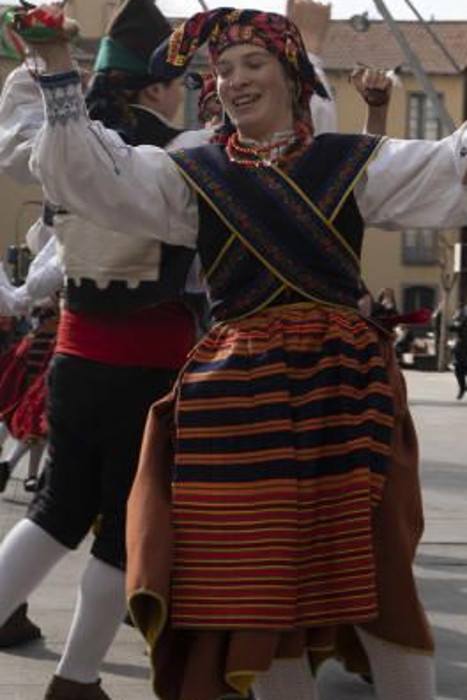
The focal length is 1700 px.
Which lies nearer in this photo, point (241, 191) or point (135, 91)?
point (241, 191)

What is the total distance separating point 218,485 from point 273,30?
3.15ft

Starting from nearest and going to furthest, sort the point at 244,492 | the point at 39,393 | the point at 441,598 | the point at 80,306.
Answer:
the point at 244,492 → the point at 80,306 → the point at 441,598 → the point at 39,393

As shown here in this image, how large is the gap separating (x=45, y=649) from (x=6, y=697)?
69 centimetres

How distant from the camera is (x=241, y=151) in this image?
3536 millimetres

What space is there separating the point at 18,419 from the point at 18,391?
0.35 m

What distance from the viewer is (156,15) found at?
4.76 metres

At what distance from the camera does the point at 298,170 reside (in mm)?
3443

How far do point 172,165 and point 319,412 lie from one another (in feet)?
2.02

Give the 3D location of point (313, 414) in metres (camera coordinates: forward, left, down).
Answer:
(3.30, -0.16, 0.13)

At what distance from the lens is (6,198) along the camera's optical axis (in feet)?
205

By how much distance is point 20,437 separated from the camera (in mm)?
8911

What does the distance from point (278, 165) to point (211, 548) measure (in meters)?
0.80

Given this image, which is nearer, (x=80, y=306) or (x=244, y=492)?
(x=244, y=492)

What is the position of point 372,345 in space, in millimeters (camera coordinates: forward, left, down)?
(3402, -278, -9)

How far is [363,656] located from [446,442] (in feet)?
39.6

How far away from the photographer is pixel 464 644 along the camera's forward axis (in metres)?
5.65

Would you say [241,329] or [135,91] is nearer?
[241,329]

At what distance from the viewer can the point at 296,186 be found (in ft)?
11.2

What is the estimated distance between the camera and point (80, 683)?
425 centimetres

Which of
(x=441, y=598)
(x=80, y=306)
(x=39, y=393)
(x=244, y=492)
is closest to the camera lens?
(x=244, y=492)

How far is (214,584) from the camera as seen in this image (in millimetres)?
3236

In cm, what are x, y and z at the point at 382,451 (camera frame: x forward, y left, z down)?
(335, -29, 20)
